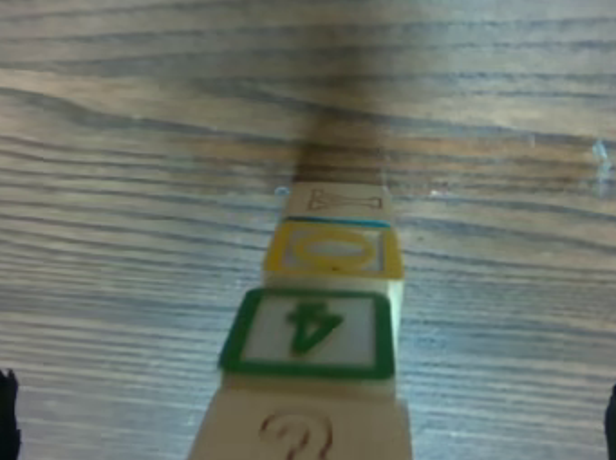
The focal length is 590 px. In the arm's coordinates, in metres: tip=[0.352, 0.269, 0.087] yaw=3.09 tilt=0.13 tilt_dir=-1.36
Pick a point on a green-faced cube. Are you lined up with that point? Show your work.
Green-faced cube: at (309, 334)
Where the gripper would land: (338, 214)
Error right in the picture ≈ -0.003 m
Error up in the picture ≈ 0.008 m (as if seen from straight overhead; perspective puts the point's pixel below the landing spot)
Picture right, in the arm's axes = (cos(yaw), sin(yaw)) = (cos(3.09), sin(3.09)) = (-0.999, 0.052)
Picture up, in the arm's axes = (-sin(yaw), cos(yaw)) = (-0.052, -0.999)
Move = error right * picture right + error up * picture up = -0.003 * (-0.999, 0.052) + 0.008 * (-0.052, -0.999) = (0.003, -0.008) m
New position = tip + move = (0.352, 0.269) + (0.003, -0.008) = (0.355, 0.261) m
Length of the move = sqrt(0.003^2 + (-0.008)^2) = 0.009 m
Lined up (within 0.02 m)? 0.009 < 0.02, so yes
